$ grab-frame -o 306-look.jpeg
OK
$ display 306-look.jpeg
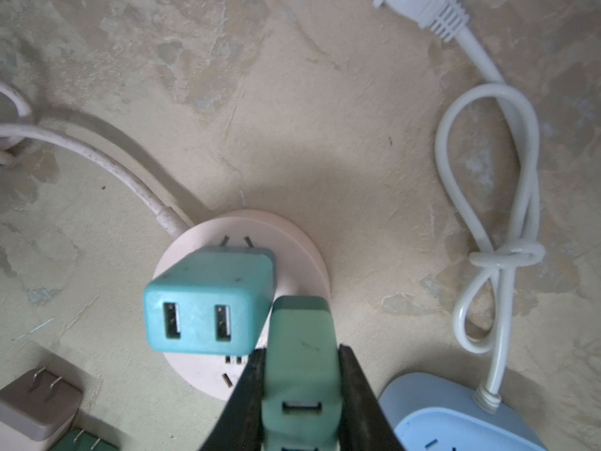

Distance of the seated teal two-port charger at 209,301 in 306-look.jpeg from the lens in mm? 86
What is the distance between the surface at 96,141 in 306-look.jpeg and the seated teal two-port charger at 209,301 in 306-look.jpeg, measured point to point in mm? 140
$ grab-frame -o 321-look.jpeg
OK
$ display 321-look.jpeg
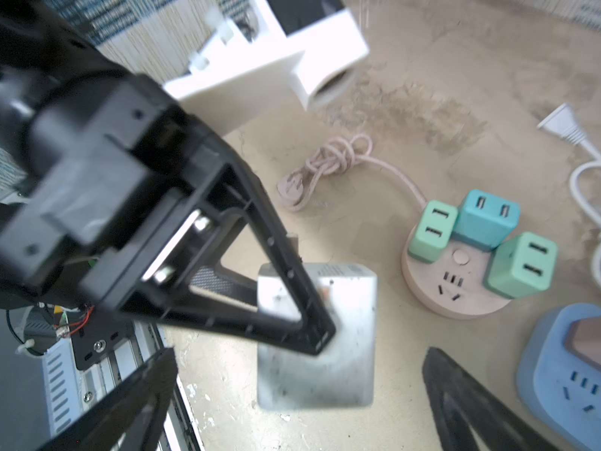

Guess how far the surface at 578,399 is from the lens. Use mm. 188
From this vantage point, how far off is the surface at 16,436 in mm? 288
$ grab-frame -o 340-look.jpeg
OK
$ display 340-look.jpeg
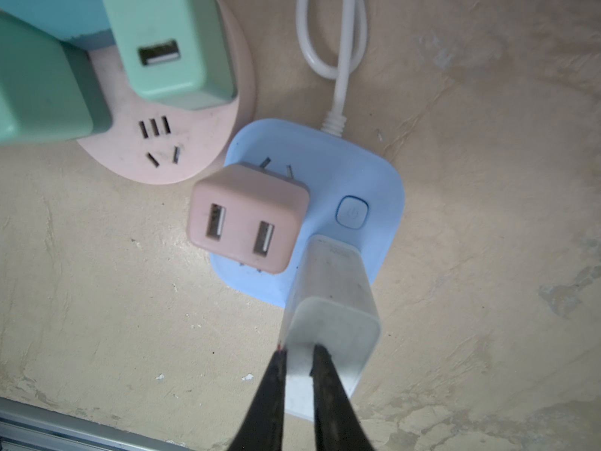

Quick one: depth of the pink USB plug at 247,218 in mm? 89
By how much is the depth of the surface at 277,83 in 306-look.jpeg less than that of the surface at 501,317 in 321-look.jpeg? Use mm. 100
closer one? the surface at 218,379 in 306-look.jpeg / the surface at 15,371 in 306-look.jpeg surface at 218,379 in 306-look.jpeg
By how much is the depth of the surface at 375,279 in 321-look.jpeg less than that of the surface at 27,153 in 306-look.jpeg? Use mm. 50
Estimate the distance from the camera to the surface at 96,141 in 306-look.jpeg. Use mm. 157
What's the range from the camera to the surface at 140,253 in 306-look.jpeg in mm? 166
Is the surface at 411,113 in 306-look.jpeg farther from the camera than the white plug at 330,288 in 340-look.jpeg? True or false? true
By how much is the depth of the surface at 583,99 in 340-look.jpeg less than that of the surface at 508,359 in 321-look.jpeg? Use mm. 95
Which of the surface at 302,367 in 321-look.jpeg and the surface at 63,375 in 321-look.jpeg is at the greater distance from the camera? surface at 63,375 in 321-look.jpeg
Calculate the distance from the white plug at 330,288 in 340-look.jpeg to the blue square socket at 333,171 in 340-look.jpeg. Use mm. 57
